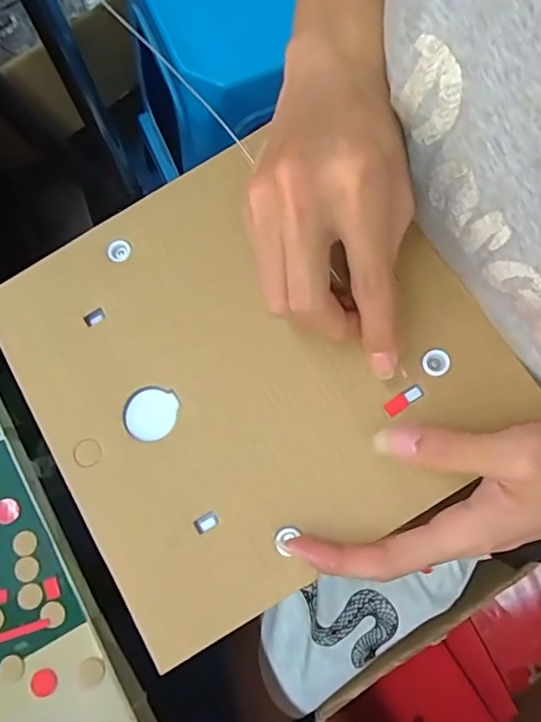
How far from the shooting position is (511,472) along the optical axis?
0.217 meters

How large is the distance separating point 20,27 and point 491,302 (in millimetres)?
1056

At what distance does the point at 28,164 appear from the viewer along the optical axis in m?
1.008

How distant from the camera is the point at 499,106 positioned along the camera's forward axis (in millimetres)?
182

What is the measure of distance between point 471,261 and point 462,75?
0.078m

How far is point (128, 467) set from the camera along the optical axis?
0.886ft

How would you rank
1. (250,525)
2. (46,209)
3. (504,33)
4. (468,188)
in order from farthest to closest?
(46,209) → (250,525) → (468,188) → (504,33)

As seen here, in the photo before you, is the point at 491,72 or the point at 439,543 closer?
the point at 491,72

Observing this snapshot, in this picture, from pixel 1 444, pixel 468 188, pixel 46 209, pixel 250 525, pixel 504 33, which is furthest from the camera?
pixel 46 209

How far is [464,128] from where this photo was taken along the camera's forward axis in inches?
7.93

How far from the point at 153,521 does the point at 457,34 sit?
0.236 meters

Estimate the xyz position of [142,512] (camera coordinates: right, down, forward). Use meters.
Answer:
(-0.062, 0.074, 0.262)

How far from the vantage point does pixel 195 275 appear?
293 mm

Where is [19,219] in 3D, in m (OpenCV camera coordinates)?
(-0.480, -0.270, 1.059)

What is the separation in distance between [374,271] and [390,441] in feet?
0.256

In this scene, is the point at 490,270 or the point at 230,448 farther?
the point at 230,448

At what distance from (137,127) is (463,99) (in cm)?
103.0

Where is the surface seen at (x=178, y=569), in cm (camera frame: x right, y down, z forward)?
(-4.3, 9.8, 25.0)

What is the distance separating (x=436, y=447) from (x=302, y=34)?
202mm

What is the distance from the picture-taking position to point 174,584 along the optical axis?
24.7cm

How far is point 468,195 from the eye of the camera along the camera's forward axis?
0.705ft

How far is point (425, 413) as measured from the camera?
10.01 inches

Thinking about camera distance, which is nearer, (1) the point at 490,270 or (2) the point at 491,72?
(2) the point at 491,72
